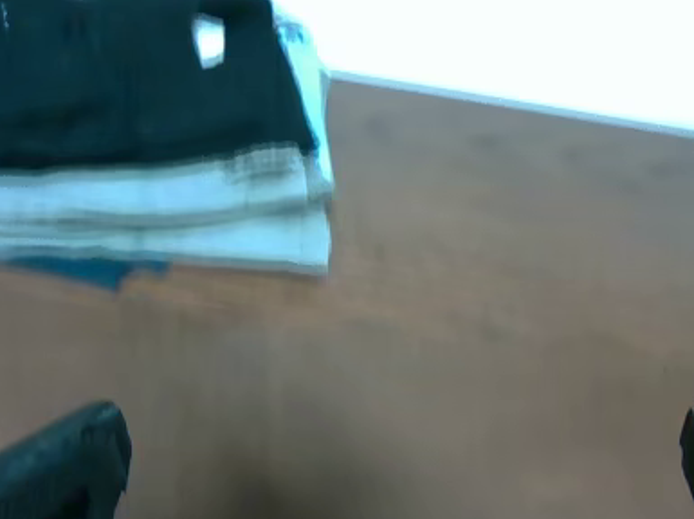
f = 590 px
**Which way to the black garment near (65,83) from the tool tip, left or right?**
left

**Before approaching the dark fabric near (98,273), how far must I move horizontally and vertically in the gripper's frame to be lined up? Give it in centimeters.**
18.7 to the left and 11.0 down

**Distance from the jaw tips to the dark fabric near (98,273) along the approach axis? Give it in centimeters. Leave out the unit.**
23.2

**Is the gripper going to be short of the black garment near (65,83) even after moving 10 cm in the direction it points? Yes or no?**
Yes

